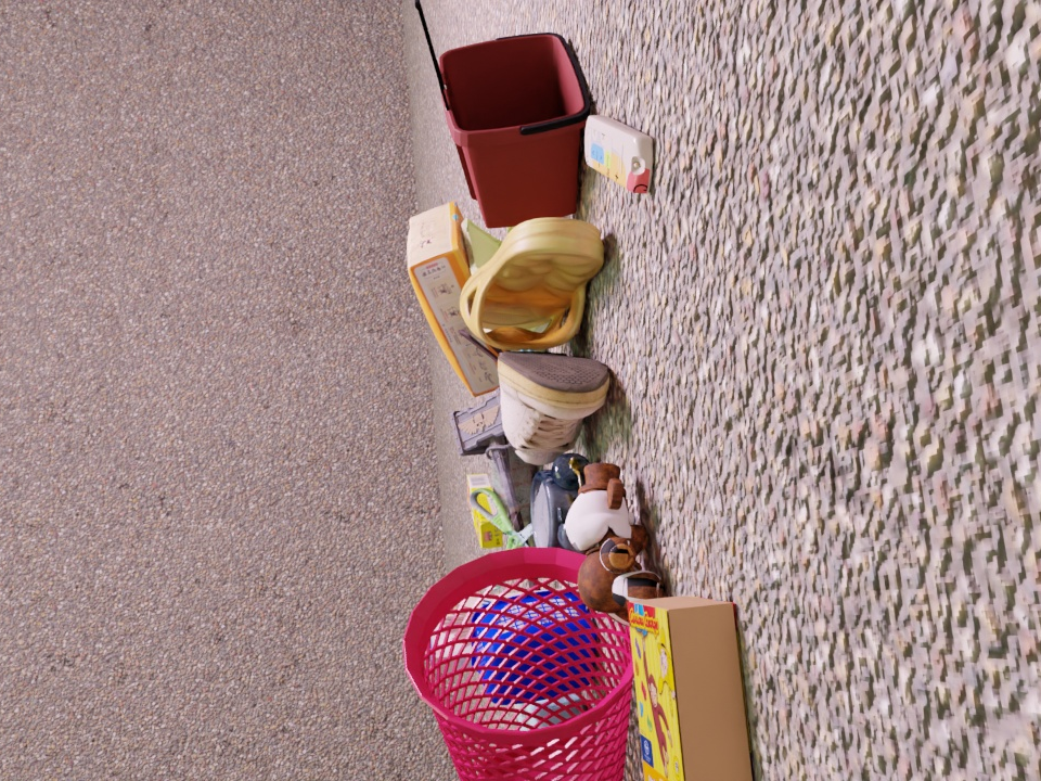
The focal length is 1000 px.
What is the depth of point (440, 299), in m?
1.181
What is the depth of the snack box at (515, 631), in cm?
103.8
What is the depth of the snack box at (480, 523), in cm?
129.6
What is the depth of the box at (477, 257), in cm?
112.8
